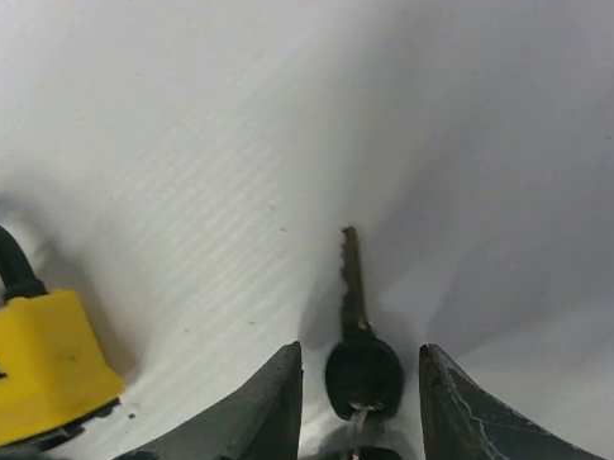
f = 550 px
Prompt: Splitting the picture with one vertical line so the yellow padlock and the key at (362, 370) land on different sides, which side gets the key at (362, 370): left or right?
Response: right

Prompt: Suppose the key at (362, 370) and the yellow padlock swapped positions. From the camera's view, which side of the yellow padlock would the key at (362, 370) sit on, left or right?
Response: left

